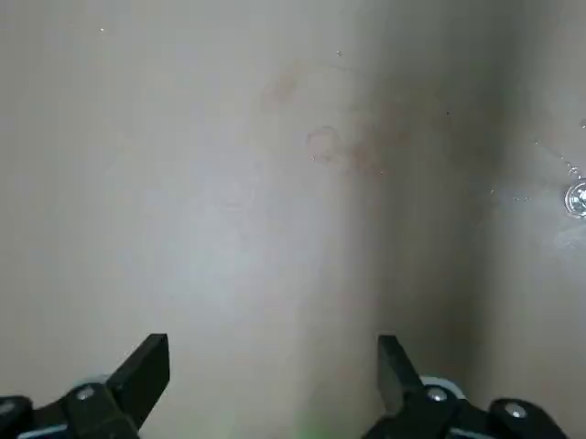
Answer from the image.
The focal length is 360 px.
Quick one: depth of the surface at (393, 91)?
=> roughly 21.3 inches
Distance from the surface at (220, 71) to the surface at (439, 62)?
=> roughly 13.1 inches
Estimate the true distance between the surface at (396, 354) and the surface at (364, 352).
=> roughly 21.8 inches
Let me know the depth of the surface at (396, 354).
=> roughly 4.7 inches
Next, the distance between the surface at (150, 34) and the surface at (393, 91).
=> roughly 14.9 inches
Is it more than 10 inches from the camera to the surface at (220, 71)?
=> yes
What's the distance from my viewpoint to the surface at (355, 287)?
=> roughly 24.0 inches
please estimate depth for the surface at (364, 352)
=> roughly 24.9 inches
